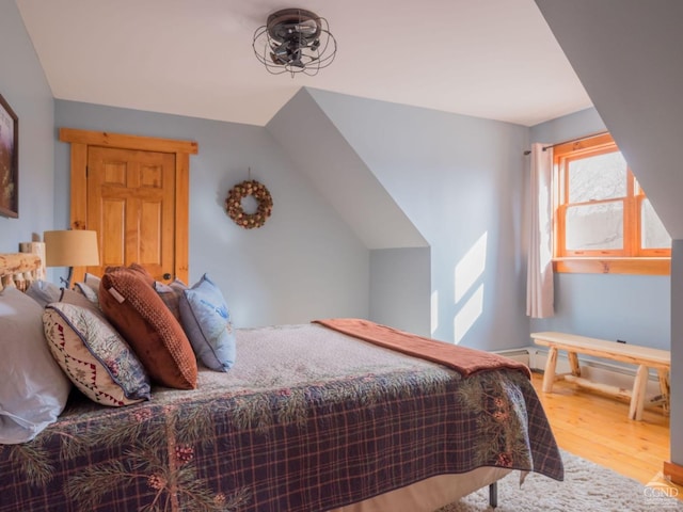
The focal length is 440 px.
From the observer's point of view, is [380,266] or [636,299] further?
[380,266]

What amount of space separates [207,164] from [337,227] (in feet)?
4.78

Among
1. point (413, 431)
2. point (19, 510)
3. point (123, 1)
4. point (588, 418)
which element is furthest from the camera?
point (588, 418)

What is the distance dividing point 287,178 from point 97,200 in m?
1.70

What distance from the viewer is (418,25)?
7.89 ft

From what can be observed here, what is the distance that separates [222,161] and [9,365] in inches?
127

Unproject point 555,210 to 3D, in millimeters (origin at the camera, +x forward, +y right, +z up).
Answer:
(4125, 2017, 427)

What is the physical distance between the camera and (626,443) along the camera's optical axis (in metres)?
2.64

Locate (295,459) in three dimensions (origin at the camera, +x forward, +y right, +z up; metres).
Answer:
(1.40, -0.15, -0.65)

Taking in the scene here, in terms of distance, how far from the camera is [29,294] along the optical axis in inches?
68.0

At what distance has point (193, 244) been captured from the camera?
4.00 meters

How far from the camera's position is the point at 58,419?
4.00ft

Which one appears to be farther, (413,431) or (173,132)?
(173,132)

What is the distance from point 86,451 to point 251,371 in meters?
0.69

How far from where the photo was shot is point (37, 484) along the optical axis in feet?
3.62

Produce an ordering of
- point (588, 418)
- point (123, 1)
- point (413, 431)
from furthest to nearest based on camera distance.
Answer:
point (588, 418), point (123, 1), point (413, 431)

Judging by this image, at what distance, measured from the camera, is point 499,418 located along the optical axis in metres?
1.77

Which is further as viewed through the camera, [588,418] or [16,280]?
[588,418]

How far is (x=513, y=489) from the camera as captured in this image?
83.0 inches

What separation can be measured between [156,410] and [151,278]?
917 mm

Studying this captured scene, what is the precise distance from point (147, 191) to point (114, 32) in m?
1.58

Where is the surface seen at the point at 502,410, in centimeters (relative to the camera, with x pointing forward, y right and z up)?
(178, 65, -63)

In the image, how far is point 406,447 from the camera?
5.27 feet
